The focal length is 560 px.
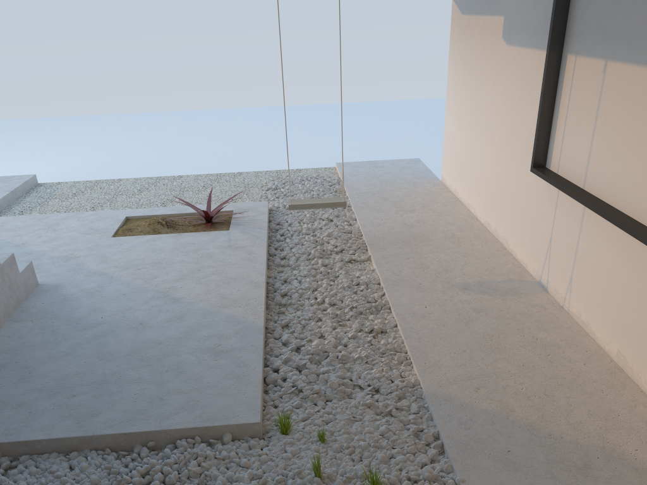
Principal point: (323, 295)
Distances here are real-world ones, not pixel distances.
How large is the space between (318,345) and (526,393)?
3.86ft

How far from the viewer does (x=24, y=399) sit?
2.82 metres

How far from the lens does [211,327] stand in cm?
340

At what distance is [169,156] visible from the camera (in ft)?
35.3

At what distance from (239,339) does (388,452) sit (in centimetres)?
118

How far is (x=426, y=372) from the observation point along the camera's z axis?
9.86 feet

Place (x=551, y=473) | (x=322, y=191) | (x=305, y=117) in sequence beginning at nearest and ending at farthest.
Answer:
(x=551, y=473) < (x=322, y=191) < (x=305, y=117)

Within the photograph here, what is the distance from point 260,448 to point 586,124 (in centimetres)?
249

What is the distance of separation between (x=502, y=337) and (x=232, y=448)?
171 centimetres

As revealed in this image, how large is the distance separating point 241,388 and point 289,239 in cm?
225

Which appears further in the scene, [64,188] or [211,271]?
[64,188]

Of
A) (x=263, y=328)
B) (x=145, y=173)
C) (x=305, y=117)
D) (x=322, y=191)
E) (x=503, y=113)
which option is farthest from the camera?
(x=305, y=117)

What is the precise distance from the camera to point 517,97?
13.3 feet

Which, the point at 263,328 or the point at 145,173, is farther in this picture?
the point at 145,173

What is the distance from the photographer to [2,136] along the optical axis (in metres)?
13.2

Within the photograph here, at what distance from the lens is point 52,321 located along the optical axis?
354cm

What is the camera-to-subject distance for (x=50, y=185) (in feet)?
22.4

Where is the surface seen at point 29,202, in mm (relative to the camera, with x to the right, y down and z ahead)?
(-3277, -1035, 6215)

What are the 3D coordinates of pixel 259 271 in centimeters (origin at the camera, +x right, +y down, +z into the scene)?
(-47, -18, 410)

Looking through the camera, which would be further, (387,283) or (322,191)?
(322,191)

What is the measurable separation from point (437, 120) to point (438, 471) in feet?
38.9

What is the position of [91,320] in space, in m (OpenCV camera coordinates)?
(-1.46, 0.16, 3.52)

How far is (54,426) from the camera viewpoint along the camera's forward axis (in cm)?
263
